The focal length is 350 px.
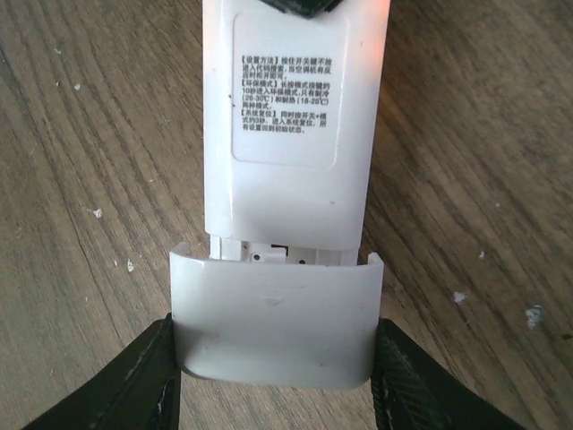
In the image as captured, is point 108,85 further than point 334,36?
Yes

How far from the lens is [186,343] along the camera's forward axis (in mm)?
85

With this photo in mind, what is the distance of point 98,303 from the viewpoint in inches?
6.65

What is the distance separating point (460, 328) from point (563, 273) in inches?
1.51

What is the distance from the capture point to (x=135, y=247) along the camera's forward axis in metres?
0.165

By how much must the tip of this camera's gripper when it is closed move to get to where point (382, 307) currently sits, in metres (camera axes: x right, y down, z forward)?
(0.036, 0.001, 0.037)

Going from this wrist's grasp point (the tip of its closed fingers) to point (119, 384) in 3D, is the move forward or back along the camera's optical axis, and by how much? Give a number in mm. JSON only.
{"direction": "back", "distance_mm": 33}

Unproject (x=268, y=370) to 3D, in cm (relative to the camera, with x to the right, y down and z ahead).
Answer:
(-0.4, 3.8, 8.5)

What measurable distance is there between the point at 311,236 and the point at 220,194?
25mm

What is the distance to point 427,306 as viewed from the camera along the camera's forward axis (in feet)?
0.420

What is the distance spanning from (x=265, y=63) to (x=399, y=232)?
81mm

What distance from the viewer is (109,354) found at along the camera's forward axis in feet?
0.542

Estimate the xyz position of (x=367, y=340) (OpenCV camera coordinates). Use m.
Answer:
(0.020, 0.031, 0.084)

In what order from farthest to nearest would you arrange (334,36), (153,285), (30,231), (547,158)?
(30,231) → (153,285) → (547,158) → (334,36)

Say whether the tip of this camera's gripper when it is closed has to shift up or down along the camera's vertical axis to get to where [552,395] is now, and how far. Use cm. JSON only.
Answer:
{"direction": "down", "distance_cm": 2.6}

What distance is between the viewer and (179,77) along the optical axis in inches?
6.49

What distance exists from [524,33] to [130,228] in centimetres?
18.1

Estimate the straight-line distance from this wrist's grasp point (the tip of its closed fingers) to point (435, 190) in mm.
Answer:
78

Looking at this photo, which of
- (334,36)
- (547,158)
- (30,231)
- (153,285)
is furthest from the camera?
(30,231)

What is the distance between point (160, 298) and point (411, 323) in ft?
0.355

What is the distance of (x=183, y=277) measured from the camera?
83 mm

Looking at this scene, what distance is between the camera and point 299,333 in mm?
83

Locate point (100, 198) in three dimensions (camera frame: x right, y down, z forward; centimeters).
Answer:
(-9.2, -0.8, 17.3)

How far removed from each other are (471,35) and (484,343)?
0.372ft

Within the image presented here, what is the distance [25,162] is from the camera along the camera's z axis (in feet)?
0.619

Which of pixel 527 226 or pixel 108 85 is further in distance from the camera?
pixel 108 85
